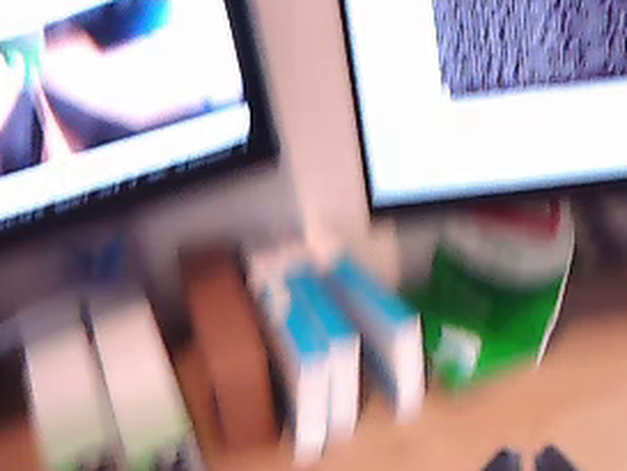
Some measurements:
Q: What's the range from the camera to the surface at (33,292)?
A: approximately 677 millimeters
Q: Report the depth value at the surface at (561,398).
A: approximately 590 millimeters
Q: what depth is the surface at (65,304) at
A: approximately 681 millimeters
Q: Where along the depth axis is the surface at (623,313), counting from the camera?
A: approximately 658 millimeters
